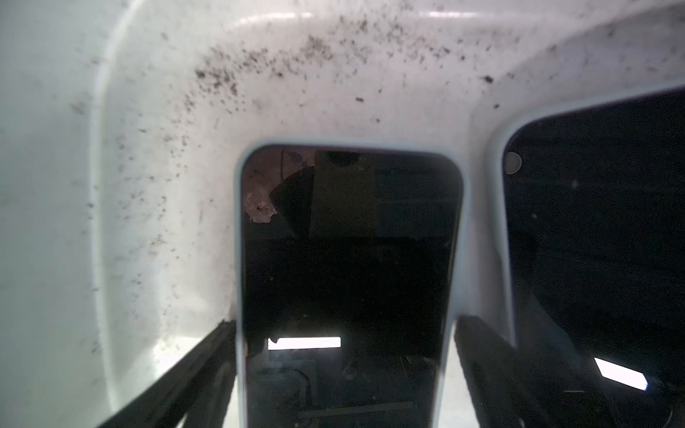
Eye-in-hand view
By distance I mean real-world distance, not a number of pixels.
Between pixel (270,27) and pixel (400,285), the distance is 92 mm.
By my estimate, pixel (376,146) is 82 mm from the camera.
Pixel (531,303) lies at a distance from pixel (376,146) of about 79 mm.
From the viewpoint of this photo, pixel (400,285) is 89 mm away.
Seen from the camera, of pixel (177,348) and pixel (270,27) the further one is pixel (177,348).
